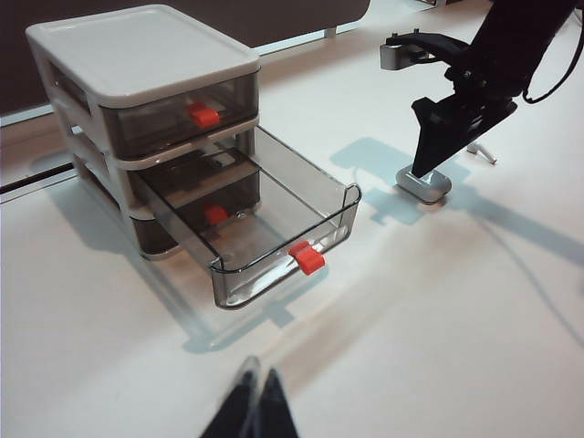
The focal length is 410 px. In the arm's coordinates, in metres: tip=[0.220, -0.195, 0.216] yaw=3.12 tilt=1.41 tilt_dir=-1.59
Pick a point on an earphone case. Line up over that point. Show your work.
Earphone case: at (422, 185)
Where the gripper would land: below the image
Gap right in the image ≈ 0.139 m
Gap up in the image ≈ 0.327 m
Image right, in the arm's axes = (cos(yaw), sin(yaw)) = (cos(3.12), sin(3.12)) = (-1.000, 0.022)
Image up, in the arm's axes = (-sin(yaw), cos(yaw)) = (-0.022, -1.000)
Move = gap right · image right + gap up · image up = 0.139 · (-1.000, 0.022) + 0.327 · (-0.022, -1.000) = (-0.146, -0.324) m
New position = tip + move = (0.220, -0.195) + (-0.146, -0.324) = (0.074, -0.519) m
Distance to move = √((-0.146)² + (-0.324)²) = 0.355 m
Already lined up (within 0.02 m)? 0.355 ≥ 0.02, so no
